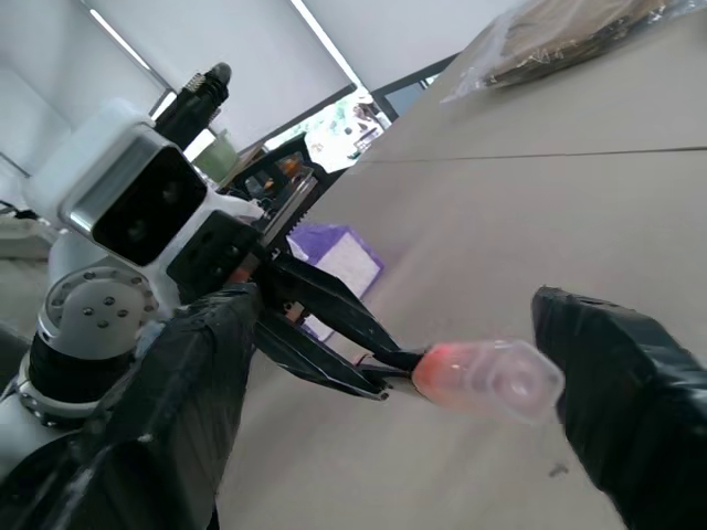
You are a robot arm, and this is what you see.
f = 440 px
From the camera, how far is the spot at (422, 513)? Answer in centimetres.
~18.5 centimetres.
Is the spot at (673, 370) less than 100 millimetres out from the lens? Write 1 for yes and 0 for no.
1
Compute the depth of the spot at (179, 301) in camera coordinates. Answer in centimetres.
~17.2 centimetres.
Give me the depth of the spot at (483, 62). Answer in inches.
~20.0 inches.
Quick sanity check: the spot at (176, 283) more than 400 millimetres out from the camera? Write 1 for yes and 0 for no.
0
